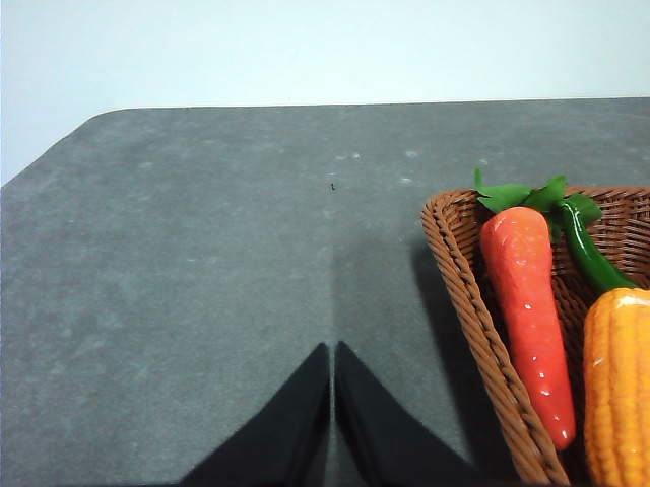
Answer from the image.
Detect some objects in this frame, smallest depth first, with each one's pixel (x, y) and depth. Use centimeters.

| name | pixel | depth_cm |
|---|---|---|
| yellow corn cob | [616, 350] | 21.2 |
| red carrot | [515, 244] | 27.0 |
| green chili pepper | [594, 266] | 28.6 |
| brown wicker basket | [452, 220] | 31.4 |

